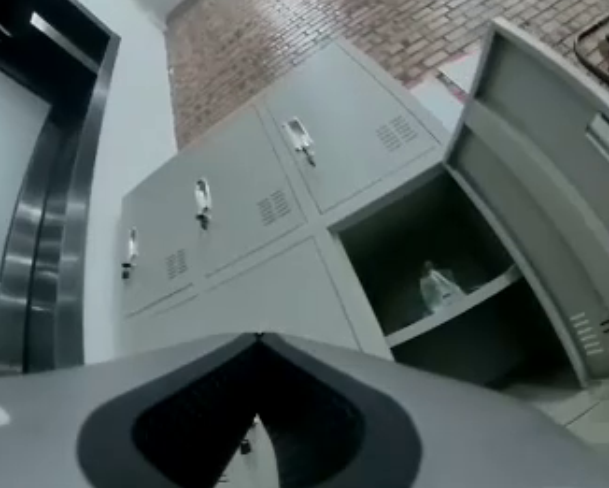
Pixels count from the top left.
Are the camera and pixel <378, 32> separated by more than 80 cm? Answer in JSON. Answer: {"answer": true}
Are the camera and pixel <454, 139> separated by more than 30 cm? Answer in JSON. Answer: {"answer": true}
Are the camera and pixel <382, 23> separated by more than 60 cm? Answer in JSON. Answer: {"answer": true}
Are the camera and pixel <124, 70> separated by more than 60 cm? Answer in JSON. Answer: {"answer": true}
Are the camera and pixel <230, 178> separated by more than 200 cm? Answer in JSON. Answer: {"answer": false}
Are the camera and pixel <169, 27> separated by more than 200 cm? Answer in JSON. Answer: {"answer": true}
Checking: how far is pixel <462, 19> from my camera right now in centimeters? Answer in JSON. Answer: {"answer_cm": 94.7}
Pixel <378, 32> from pixel <169, 27>, distance in centimeters? Answer in JSON. Answer: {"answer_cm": 272.0}
